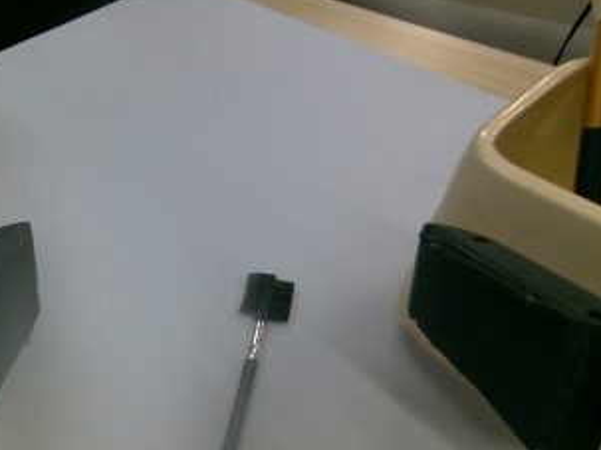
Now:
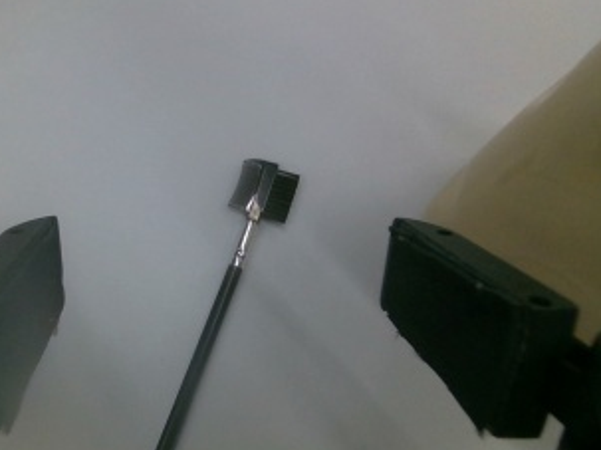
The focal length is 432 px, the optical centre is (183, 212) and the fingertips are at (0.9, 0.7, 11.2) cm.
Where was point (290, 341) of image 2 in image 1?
[309, 422]
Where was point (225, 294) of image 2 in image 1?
[246, 383]
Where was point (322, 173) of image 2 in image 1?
[311, 280]
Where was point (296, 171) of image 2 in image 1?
[290, 279]
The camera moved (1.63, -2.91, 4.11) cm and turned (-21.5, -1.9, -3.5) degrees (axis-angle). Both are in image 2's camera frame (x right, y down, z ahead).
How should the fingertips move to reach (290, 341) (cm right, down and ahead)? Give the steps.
In image 1: (309, 422)
Lens distortion: small
Without the rotation = (309, 422) rotated by (21.5, 1.9, 3.5) degrees = (304, 253)
Parallax in y = 253 - 341 = -88 px
Pixels from centre = 253 - 212 = 41 px
Depth = (focal length * move down - pixels from centre * move ahead) / parallax = (432 * (-2.91) - 41 * 4.11) / (-88) = (-1257.12 - 168.51) / (-88) = -1425.63 / (-88) = 16.2 cm
Right of the camera = (x - centre x) * depth / focal length = (290 - 183) * 16.2 / 432 = 4.0 cm
Down from the camera = (y - centre y) * depth / focal length = (341 - 212) * 16.2 / 432 = 4.8 cm
Offset = (right, down, depth) - fingertips = (4.0, 4.8, 16.2) - (0.9, 0.7, 11.2) = (3.1, 4.1, 5.0) cm
Would the fingertips close on that exact spot? no
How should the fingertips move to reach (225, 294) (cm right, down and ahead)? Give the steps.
In image 1: (246, 383)
Lens distortion: small
Without the rotation = (246, 383) rotated by (21.5, 1.9, 3.5) degrees = (251, 217)
Parallax in y = 217 - 294 = -77 px
Pixels from centre = 217 - 212 = 5 px
Depth = (focal length * move down - pixels from centre * move ahead) / parallax = (432 * (-2.91) - 5 * 4.11) / (-77) = (-1257.12 - 20.55) / (-77) = -1277.67 / (-77) = 16.6 cm
Right of the camera = (x - centre x) * depth / focal length = (225 - 183) * 16.6 / 432 = 1.6 cm
Down from the camera = (y - centre y) * depth / focal length = (294 - 212) * 16.6 / 432 = 3.2 cm
Offset = (right, down, depth) - fingertips = (1.6, 3.2, 16.6) - (0.9, 0.7, 11.2) = (0.7, 2.5, 5.4) cm
Would the fingertips close on that exact spot? no
